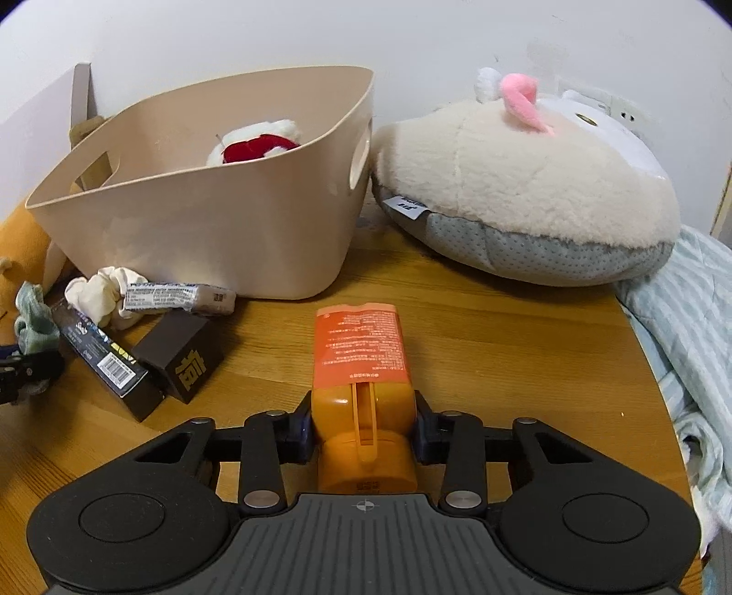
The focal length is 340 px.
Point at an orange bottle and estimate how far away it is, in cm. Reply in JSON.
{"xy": [364, 408], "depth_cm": 10.4}
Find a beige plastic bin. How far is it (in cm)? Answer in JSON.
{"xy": [263, 228], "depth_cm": 18.4}
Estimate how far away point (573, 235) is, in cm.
16.5
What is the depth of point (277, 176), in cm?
15.7
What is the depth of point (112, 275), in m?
0.198
